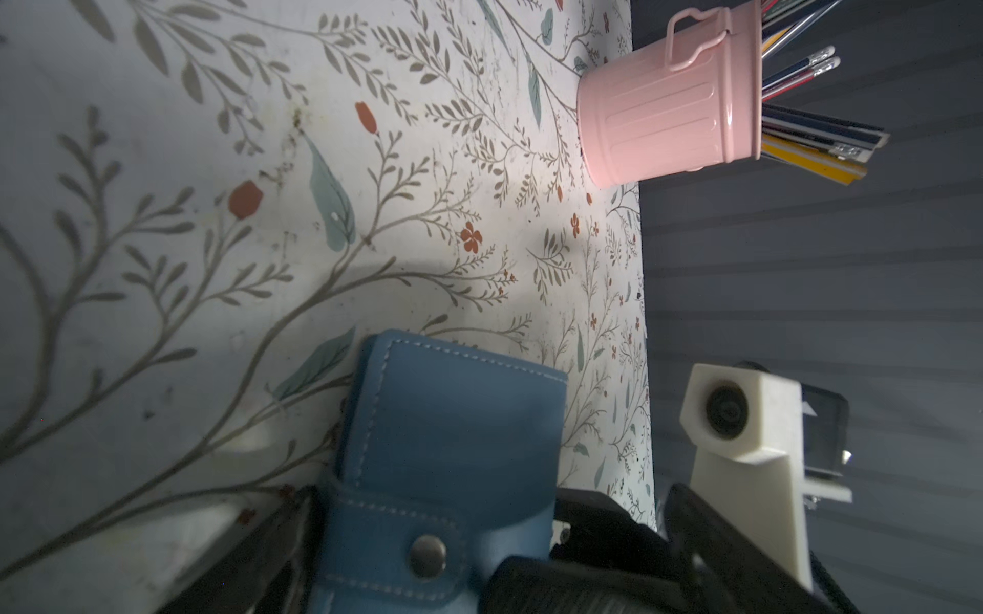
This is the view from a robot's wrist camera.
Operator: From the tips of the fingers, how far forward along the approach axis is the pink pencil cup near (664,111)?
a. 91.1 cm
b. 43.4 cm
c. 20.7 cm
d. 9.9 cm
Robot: c. 20.7 cm
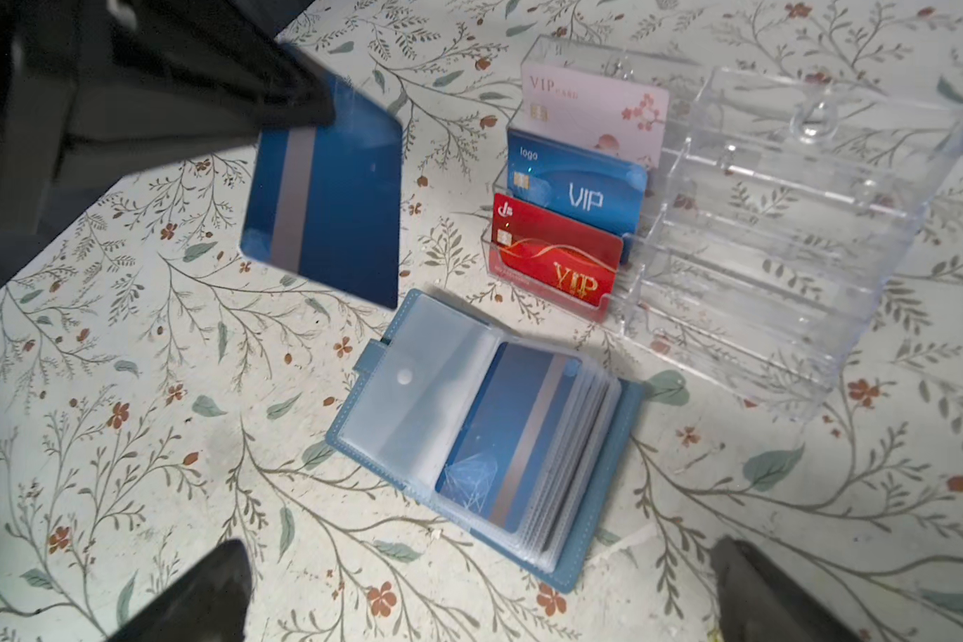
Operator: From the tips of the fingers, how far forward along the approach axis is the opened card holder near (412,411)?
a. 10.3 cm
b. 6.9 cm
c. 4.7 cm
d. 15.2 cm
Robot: d. 15.2 cm
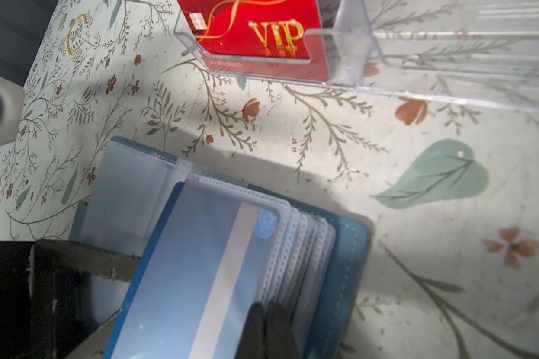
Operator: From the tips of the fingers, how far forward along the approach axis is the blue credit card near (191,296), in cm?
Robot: 1.3 cm
